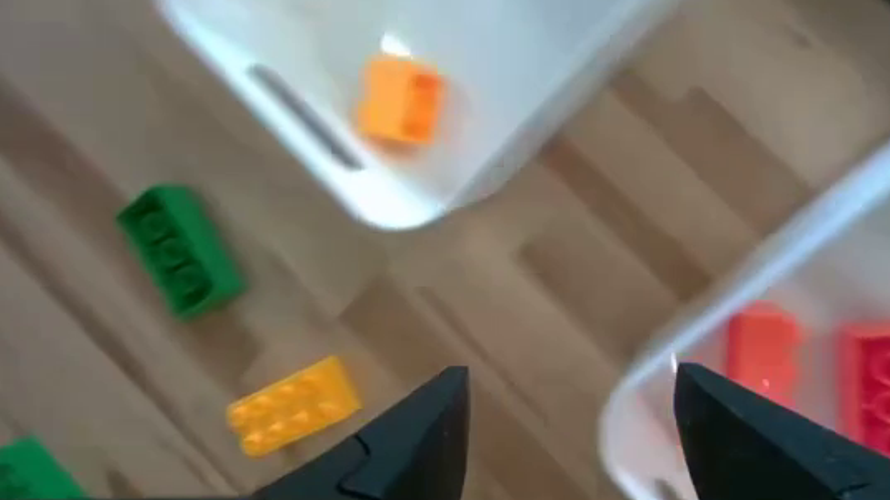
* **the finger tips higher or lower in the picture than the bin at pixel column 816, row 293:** lower
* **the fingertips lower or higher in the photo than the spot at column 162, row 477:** higher
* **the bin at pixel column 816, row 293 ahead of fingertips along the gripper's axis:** 12.2 cm
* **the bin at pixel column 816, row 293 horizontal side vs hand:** right
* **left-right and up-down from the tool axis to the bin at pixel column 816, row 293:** 11.4 cm to the right; 2.6 cm down
